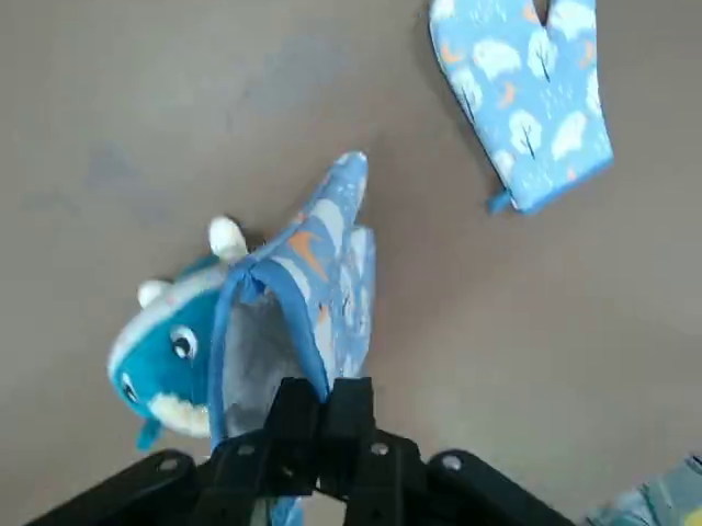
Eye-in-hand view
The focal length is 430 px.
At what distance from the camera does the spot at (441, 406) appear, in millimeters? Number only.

605

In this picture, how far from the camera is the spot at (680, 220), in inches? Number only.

22.0

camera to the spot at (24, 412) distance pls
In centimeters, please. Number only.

49.4

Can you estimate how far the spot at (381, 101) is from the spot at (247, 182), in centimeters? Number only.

16.2

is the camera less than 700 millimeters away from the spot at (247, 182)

yes

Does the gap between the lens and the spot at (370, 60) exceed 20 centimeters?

yes

